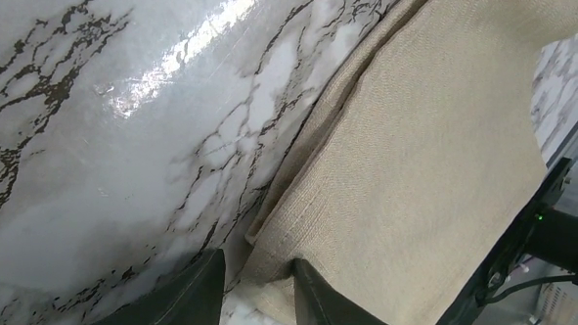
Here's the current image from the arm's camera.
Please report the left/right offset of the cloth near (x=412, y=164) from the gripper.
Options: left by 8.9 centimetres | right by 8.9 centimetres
right by 8.9 centimetres
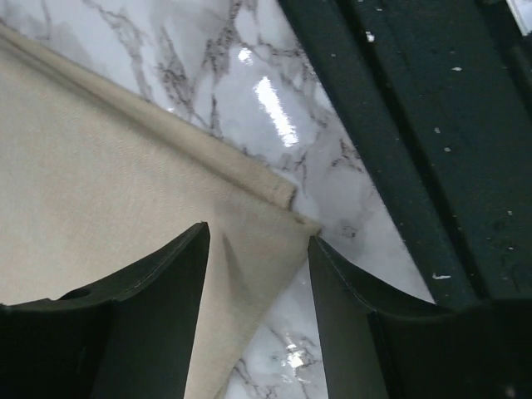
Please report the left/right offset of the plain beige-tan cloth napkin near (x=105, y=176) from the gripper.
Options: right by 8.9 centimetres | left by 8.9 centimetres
left by 8.9 centimetres
